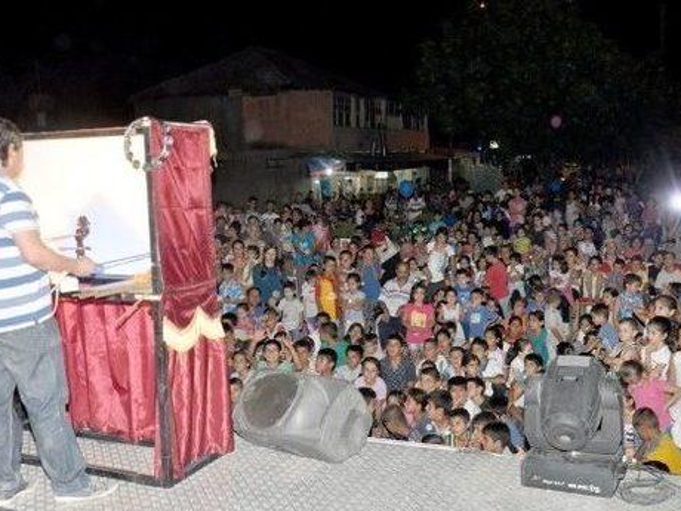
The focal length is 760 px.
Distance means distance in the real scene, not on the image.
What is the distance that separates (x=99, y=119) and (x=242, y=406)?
4213 centimetres

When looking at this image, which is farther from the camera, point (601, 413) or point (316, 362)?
point (316, 362)

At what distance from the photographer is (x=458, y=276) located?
30.9 feet

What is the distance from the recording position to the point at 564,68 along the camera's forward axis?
22740 millimetres

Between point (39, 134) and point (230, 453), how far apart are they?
7.19ft

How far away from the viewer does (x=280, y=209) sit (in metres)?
16.7

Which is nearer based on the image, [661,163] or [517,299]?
[517,299]

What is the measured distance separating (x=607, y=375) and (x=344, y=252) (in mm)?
6853

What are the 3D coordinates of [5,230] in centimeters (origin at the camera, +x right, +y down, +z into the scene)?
(-149, -11, 338)

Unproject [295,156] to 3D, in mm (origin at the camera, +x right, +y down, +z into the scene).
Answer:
(-1660, -3651, 27870)

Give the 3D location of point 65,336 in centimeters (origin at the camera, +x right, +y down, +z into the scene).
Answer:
(-163, 48, 454)

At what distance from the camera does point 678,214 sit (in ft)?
47.2

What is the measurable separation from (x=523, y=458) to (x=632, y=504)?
572 millimetres

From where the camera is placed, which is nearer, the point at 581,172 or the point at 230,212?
the point at 230,212

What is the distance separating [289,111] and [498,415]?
2426 centimetres

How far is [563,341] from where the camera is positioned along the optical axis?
7852 mm

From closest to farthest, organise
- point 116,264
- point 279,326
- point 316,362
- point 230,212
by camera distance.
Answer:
point 116,264, point 316,362, point 279,326, point 230,212

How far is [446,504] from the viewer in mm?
3661

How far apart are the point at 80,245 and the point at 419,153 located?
32269 mm

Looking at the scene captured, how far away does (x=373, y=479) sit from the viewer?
13.1 ft

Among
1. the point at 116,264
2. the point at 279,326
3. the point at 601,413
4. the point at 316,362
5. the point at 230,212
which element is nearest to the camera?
the point at 601,413

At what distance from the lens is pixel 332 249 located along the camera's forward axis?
12494mm

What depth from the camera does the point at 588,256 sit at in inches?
413
